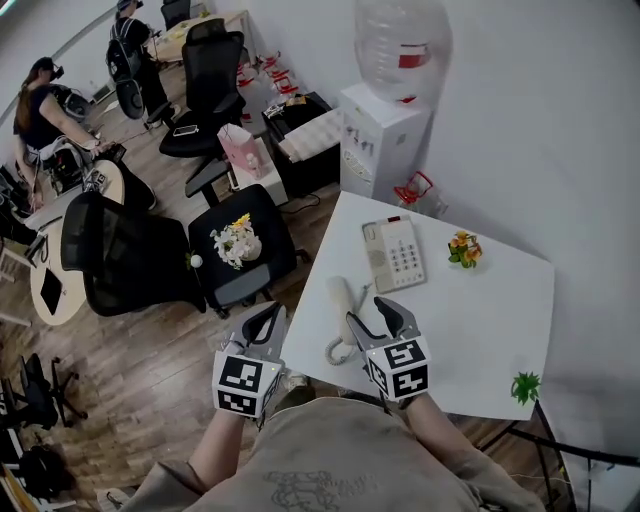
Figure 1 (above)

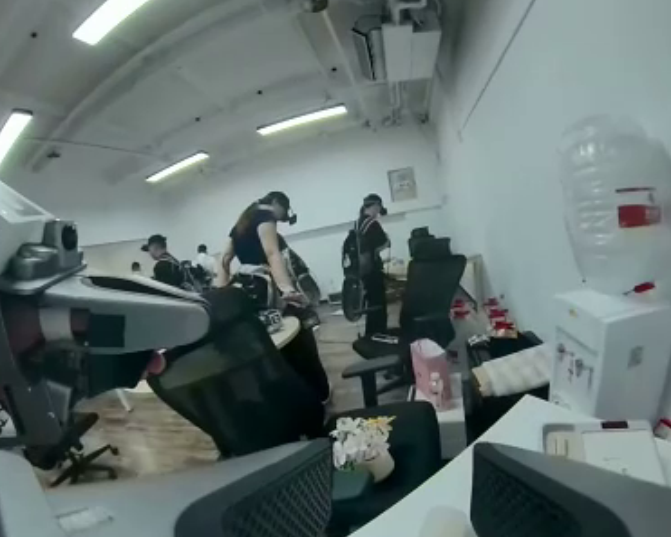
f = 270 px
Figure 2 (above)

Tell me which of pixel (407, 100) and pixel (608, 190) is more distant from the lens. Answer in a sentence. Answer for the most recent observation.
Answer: Between pixel (407, 100) and pixel (608, 190), the greater distance from the camera belongs to pixel (407, 100).
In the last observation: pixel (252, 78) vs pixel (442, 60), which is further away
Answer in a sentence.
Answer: Seen from the camera, of pixel (252, 78) and pixel (442, 60) the further one is pixel (252, 78).
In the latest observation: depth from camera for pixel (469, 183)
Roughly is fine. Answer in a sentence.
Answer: Measured from the camera, pixel (469, 183) is 2.7 meters away.
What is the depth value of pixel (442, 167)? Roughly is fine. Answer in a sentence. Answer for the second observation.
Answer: The range from the camera to pixel (442, 167) is 4.0 meters.
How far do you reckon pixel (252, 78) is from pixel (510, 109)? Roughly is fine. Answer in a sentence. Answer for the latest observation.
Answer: The distance of pixel (252, 78) from pixel (510, 109) is about 3.1 meters.
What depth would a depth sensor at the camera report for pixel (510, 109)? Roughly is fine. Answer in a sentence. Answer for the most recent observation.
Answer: The depth at pixel (510, 109) is 1.4 meters.
